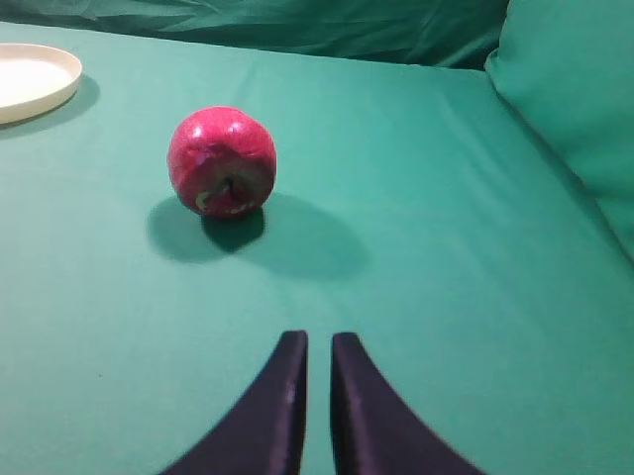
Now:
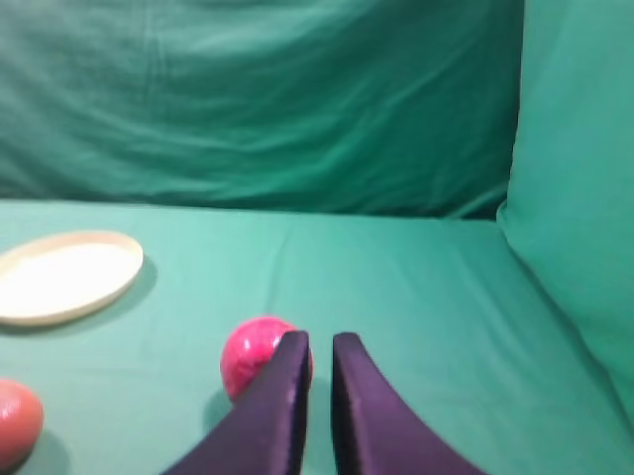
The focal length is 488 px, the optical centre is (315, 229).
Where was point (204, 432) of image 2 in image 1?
[148, 235]
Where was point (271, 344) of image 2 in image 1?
[229, 133]
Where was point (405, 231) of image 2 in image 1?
[386, 73]
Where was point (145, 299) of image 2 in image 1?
[82, 113]
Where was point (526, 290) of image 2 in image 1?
[514, 130]
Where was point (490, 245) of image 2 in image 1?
[478, 91]
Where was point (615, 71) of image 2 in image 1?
out of view
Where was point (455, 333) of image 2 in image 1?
[435, 164]
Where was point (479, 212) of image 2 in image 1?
[467, 61]
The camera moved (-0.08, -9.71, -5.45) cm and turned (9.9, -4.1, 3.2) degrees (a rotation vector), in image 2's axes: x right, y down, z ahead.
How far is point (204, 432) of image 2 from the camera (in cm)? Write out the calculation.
In image 1: (148, 235)
Lens distortion: small
With the camera's turn undone = (148, 235) rotated by (-9.9, 4.1, -3.2) degrees = (186, 328)
Disparity in y = 328 - 432 = -104 px
Pixels from centre = 328 - 229 = 99 px
Depth = (focal length · move down - pixels from centre · move ahead) / disparity = (488 · (-9.71) - 99 · (-5.45)) / (-104) = (-4738.48 - (-539.55)) / (-104) = -4198.93 / (-104) = 40.4 cm
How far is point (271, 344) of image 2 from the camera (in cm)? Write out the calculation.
In image 1: (229, 133)
Lens distortion: small
With the camera's turn undone = (229, 133) rotated by (-9.9, 4.1, -3.2) degrees = (263, 223)
Disparity in y = 223 - 344 = -121 px
Pixels from centre = 223 - 229 = -6 px
Depth = (focal length · move down - pixels from centre · move ahead) / disparity = (488 · (-9.71) - (-6) · (-5.45)) / (-121) = (-4738.48 - 32.7) / (-121) = -4771.18 / (-121) = 39.4 cm
